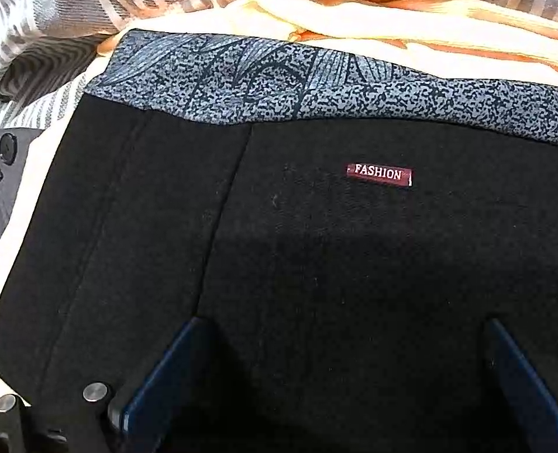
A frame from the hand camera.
[request] Of point (x=112, y=126) and point (x=275, y=162), which is a longer way from the camera?
[reply] point (x=112, y=126)
[request] Can you tell how far point (x=480, y=95) is from the camera? (in metres)
[reply] 0.139 meters
[request] Range to point (x=308, y=19)? (in metres)
[reply] 0.170 meters
[request] whats closer to the camera point (x=55, y=371) or point (x=381, y=420)
[reply] point (x=381, y=420)
[request] I'm checking: point (x=475, y=324) further than 0.2 meters from the camera? Yes or no?
[reply] no
